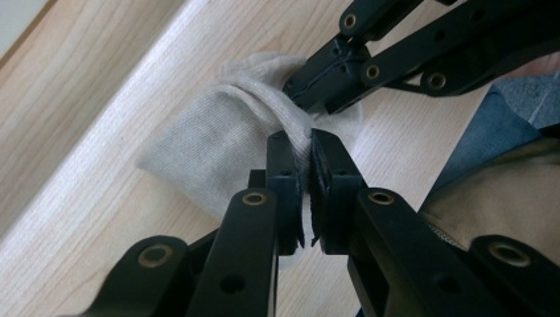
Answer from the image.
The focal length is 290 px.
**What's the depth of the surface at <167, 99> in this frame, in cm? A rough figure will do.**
14 centimetres

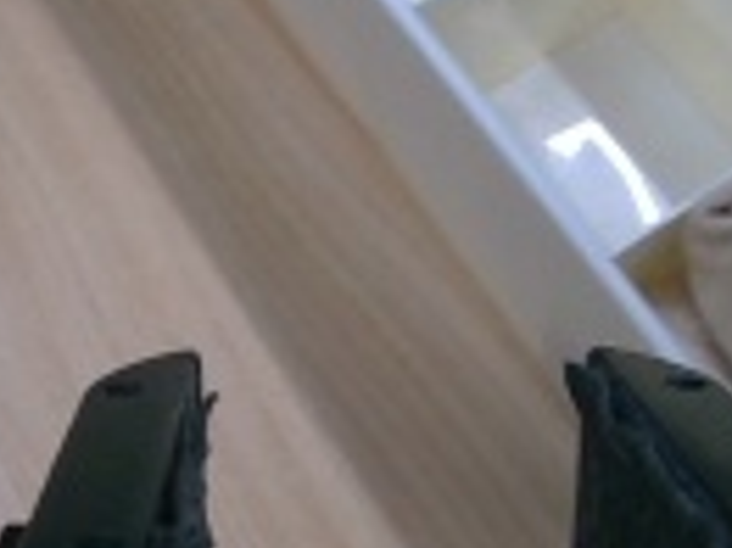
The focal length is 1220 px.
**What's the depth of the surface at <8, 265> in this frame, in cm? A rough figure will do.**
26 centimetres

